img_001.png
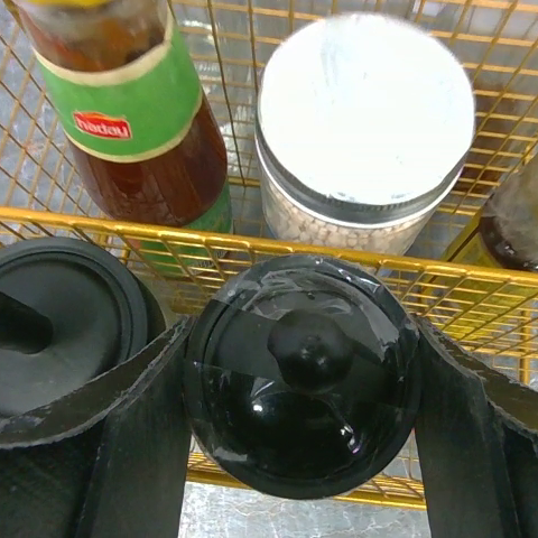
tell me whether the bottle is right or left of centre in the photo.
left
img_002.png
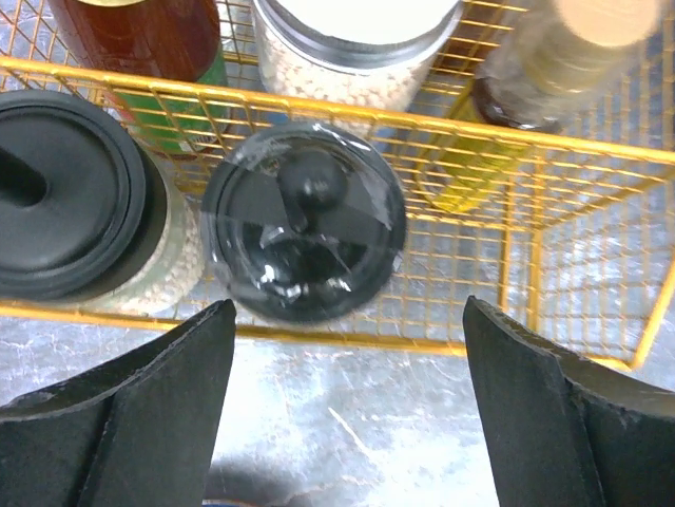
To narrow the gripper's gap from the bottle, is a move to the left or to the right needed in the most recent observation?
left
